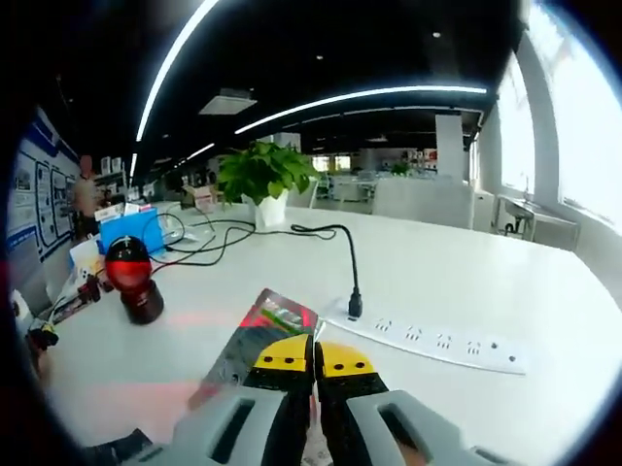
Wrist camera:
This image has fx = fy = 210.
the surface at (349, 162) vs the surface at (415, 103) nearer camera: the surface at (415, 103)
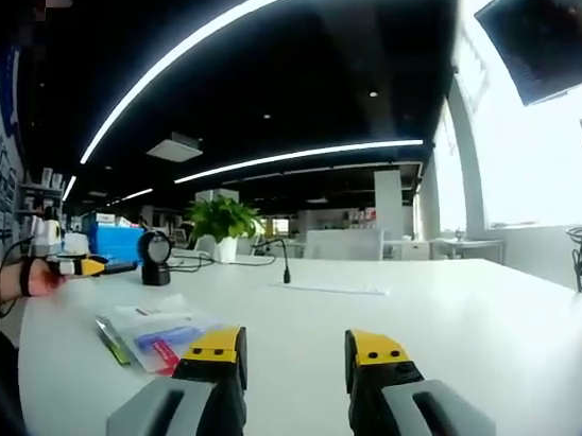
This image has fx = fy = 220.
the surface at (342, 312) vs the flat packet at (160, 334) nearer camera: the flat packet at (160, 334)
